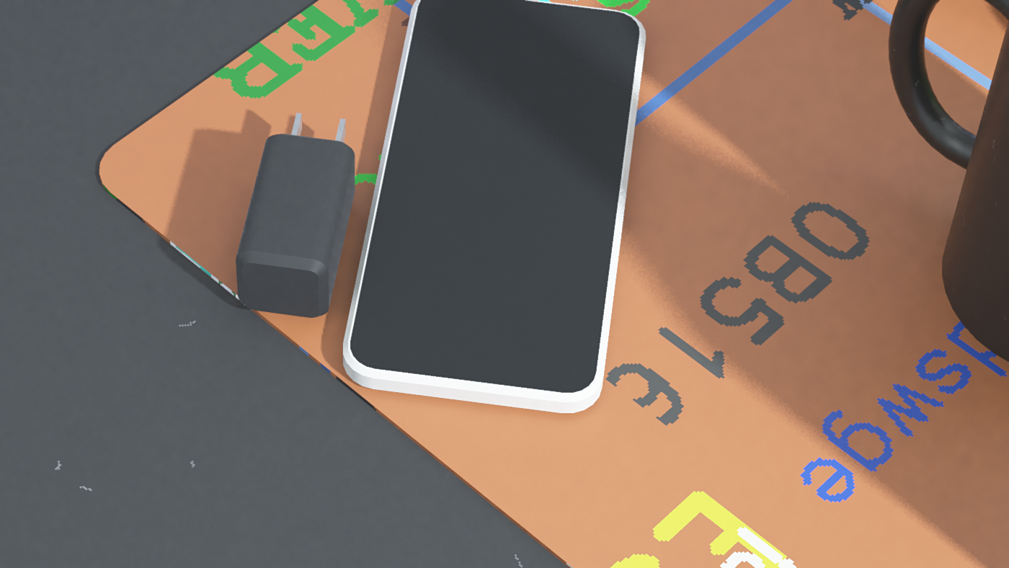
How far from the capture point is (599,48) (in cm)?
78.4

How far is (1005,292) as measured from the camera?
71.1 centimetres

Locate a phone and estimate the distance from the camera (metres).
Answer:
(499, 205), 0.744 metres

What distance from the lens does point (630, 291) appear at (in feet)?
2.421

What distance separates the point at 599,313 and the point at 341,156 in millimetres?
84

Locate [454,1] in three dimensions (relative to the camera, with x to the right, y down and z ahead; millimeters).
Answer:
(-15, -85, 793)

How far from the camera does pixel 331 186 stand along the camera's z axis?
0.723 meters

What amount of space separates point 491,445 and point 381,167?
9.6 centimetres

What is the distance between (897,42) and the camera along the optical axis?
728 mm

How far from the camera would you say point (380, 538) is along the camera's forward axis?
0.686 meters

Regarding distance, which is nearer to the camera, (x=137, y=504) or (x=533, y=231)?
(x=137, y=504)

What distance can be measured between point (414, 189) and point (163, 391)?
0.094 m

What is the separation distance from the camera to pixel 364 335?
714 mm

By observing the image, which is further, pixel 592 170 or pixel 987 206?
pixel 592 170

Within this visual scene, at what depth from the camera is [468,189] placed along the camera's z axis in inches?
29.42

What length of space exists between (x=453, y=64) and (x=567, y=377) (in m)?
0.118

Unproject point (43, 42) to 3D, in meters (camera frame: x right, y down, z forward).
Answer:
(-0.138, -0.073, 0.789)
